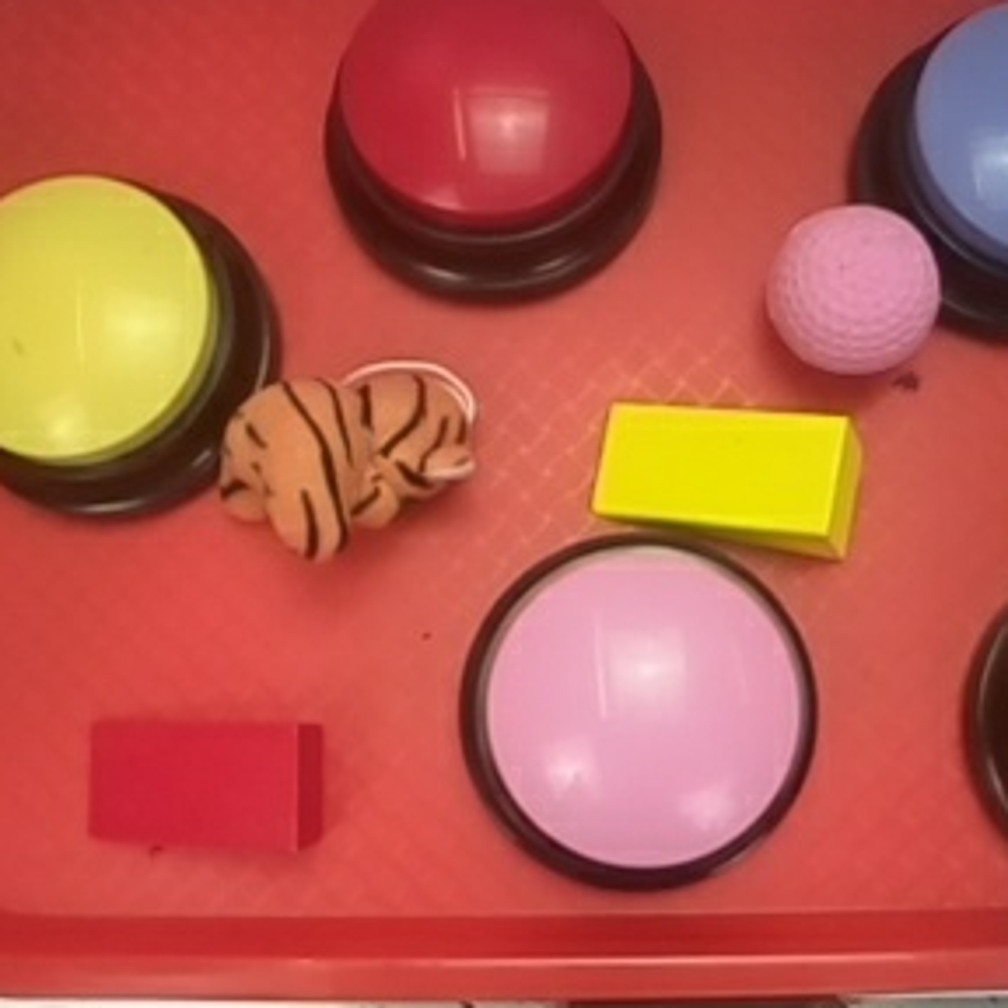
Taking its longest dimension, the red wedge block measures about 2.4 inches.
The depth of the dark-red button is 10.6 inches.
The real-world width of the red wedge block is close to 1.2 inches.
